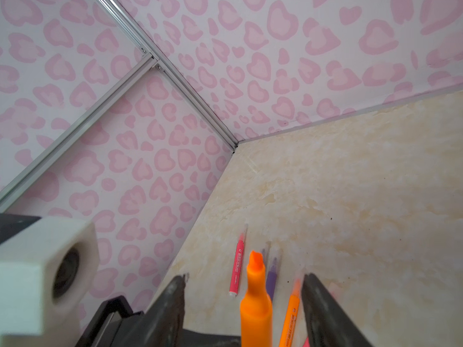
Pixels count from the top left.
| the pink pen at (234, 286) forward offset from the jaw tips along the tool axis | 7.9 in |
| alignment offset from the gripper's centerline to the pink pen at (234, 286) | 0.4 in to the left and 11.2 in down |
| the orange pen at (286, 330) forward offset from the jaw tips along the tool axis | 4.2 in |
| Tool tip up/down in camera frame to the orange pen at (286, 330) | down |
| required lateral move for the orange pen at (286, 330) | right |
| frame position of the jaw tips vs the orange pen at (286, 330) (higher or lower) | higher |
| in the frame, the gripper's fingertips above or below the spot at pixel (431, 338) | above |
